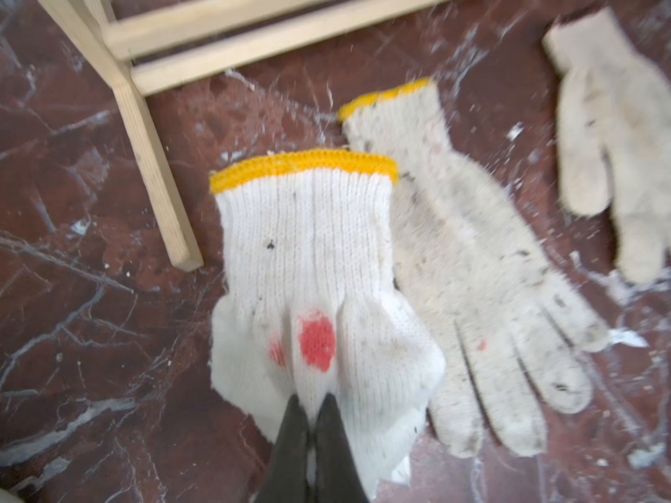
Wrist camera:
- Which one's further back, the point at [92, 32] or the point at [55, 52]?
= point at [55, 52]
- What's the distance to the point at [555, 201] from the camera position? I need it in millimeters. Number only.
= 228
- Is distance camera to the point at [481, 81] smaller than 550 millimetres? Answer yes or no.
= yes
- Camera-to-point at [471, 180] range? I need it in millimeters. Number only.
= 214
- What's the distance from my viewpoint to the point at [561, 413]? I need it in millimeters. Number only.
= 197
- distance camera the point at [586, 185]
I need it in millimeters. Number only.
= 225
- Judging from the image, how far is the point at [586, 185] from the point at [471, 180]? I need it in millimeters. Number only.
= 88
